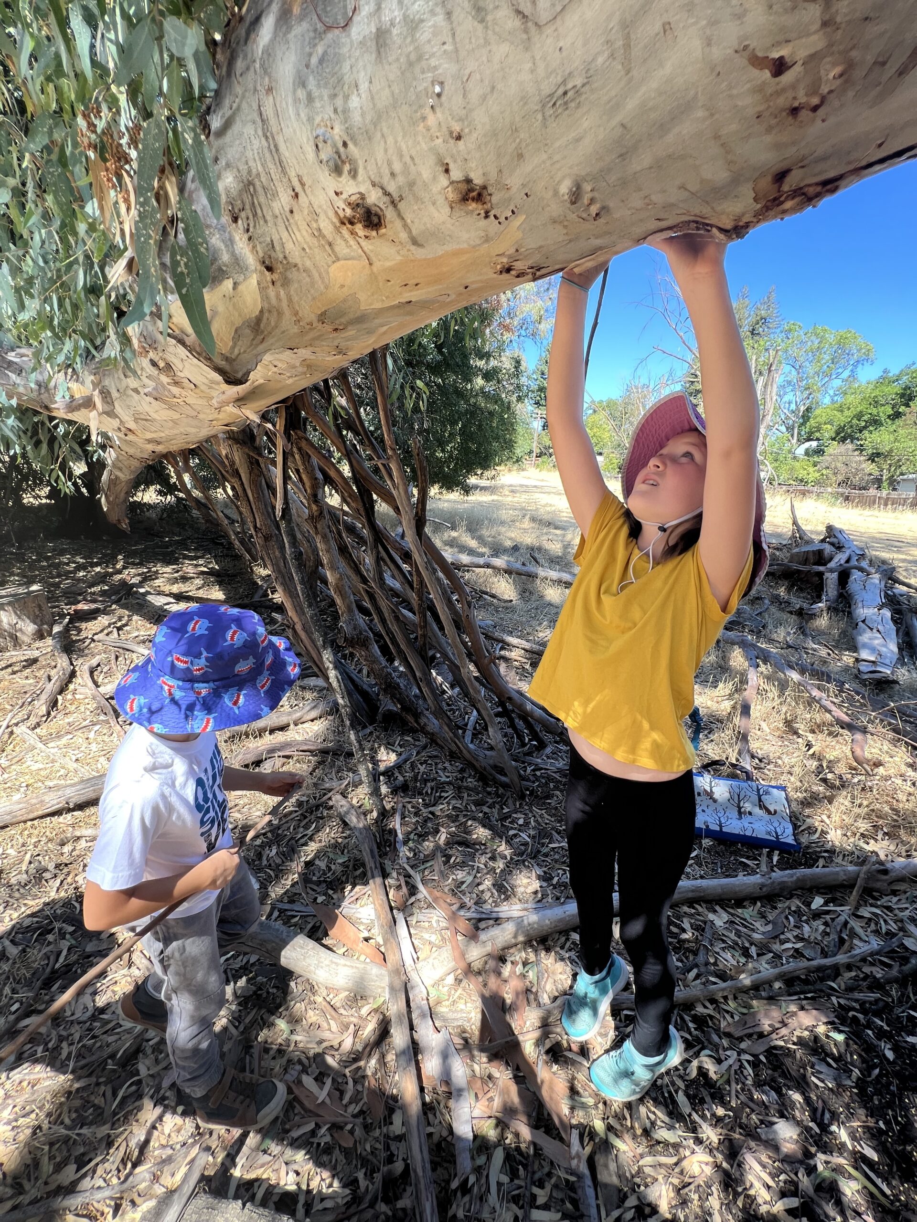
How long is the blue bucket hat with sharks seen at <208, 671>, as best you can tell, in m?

0.296 m.

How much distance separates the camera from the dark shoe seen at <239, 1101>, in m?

Roughly 1.208 m.

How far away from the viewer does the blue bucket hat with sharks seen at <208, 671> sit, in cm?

It's about 108.4 cm away.

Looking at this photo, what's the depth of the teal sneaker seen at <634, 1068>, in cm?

Roughly 119.5 cm from the viewpoint.

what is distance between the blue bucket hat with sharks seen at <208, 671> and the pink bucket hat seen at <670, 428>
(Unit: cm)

Somewhere around 82.2 cm.

